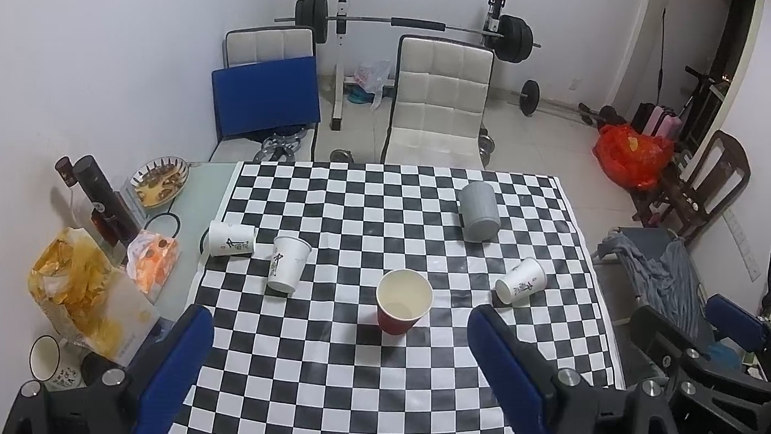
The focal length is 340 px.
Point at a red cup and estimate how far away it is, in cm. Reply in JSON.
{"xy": [405, 293], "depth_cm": 52.1}
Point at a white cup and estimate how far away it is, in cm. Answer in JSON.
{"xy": [525, 280], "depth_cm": 56.8}
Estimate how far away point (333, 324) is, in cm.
58.7
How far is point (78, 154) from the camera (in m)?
0.571
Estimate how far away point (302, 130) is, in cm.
147.0
